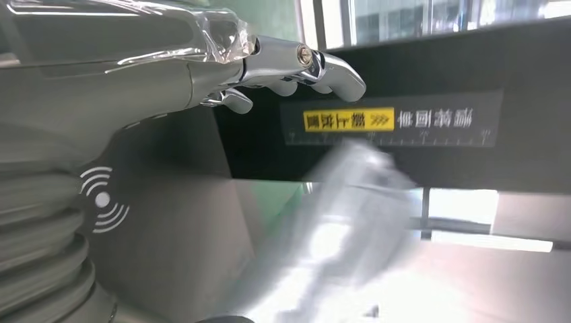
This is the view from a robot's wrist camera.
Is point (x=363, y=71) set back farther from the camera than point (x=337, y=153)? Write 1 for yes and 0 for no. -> 0
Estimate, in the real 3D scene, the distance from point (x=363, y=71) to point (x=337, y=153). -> 86 millimeters
